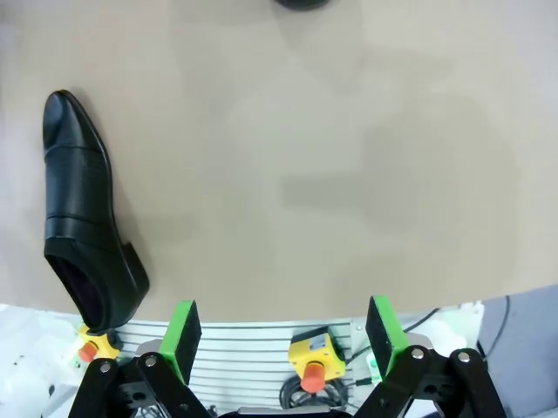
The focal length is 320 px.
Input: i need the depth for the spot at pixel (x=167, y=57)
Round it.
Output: approximately 0.27 meters
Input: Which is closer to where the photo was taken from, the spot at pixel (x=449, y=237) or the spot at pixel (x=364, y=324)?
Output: the spot at pixel (x=449, y=237)
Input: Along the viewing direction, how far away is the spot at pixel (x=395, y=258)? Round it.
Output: approximately 0.31 meters
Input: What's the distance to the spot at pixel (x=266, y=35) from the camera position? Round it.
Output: approximately 0.25 meters
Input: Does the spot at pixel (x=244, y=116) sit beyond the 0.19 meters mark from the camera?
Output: yes
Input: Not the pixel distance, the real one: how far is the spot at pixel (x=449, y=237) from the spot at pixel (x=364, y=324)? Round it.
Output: approximately 0.26 meters
